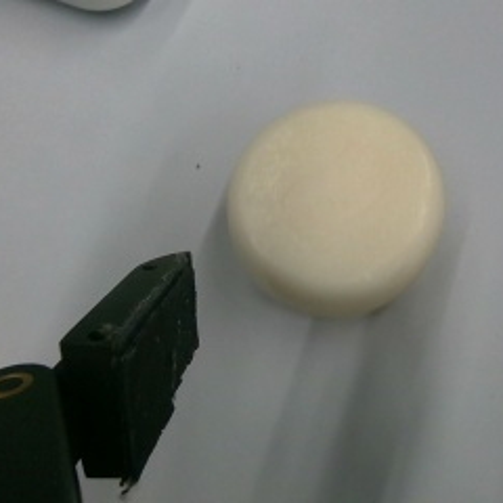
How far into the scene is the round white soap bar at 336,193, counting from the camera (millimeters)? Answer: 131 mm.
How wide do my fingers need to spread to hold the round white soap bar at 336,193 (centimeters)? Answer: 6.2 cm.
